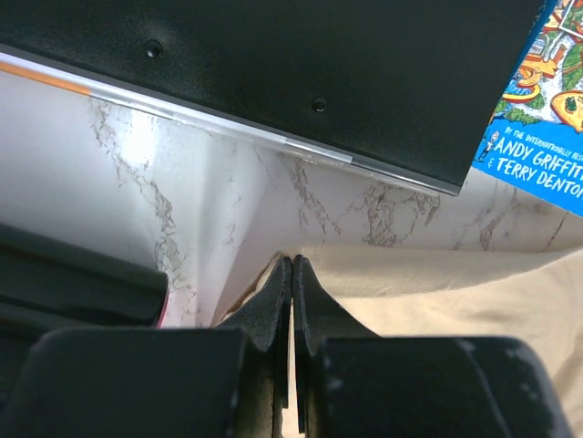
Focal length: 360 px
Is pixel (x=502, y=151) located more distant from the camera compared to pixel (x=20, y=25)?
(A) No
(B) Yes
(B) Yes
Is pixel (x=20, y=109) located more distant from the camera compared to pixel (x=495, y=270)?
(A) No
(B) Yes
(A) No
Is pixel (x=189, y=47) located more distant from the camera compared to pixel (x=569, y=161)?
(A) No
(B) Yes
(A) No
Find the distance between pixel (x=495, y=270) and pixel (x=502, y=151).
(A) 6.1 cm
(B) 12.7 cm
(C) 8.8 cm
(B) 12.7 cm
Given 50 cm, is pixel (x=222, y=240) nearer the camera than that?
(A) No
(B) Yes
(B) Yes
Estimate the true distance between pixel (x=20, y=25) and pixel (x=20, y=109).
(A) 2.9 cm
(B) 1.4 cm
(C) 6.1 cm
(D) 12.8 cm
(C) 6.1 cm
